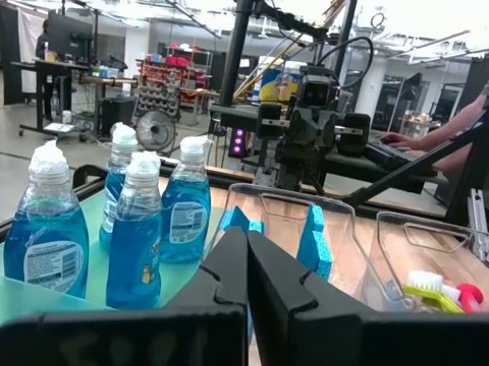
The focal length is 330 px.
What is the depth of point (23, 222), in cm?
27.7
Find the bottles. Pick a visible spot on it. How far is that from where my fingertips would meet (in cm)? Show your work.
Where the fingertips would meet: at (249, 243), depth ≈ 11.0 cm
Bottles: at (136, 234), depth ≈ 30.9 cm
Forward = object depth - fingertip depth = 30.9 - 11.0 = 19.9 cm
Right of the fingertips ≈ -8.8 cm
Down from the fingertips ≈ 2.6 cm
Distance = √(forward² + right² + down²) = √(19.9² + (-8.8)² + 2.6²) = 21.9 cm
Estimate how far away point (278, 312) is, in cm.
6.9
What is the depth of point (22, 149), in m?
2.603
